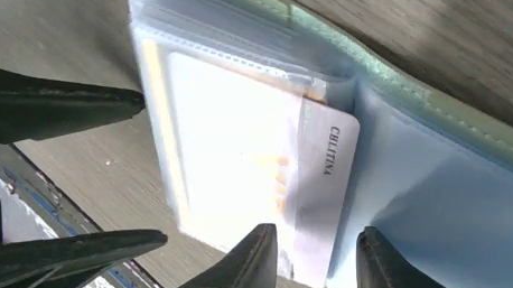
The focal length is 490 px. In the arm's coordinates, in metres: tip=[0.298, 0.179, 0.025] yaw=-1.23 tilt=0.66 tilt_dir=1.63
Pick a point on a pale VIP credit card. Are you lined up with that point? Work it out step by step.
Pale VIP credit card: pixel (325, 183)
Spot straight below the gripper: (314, 233)
Gap right in the image ≈ 0.004 m
Gap up in the image ≈ 0.023 m
Image right, in the arm's axes = (cos(yaw), sin(yaw)) = (cos(-1.23), sin(-1.23)) = (0.334, -0.942)
Image up, in the arm's axes = (-sin(yaw), cos(yaw)) = (0.942, 0.334)
Move = gap right × image right + gap up × image up = 0.004 × (0.334, -0.942) + 0.023 × (0.942, 0.334) = (0.023, 0.004) m
Goal = tip + move = (0.298, 0.179) + (0.023, 0.004) = (0.321, 0.183) m
Distance to move = √(0.023² + 0.004²) = 0.023 m
Lined up (within 0.02 m)? 0.023 ≥ 0.02, so no
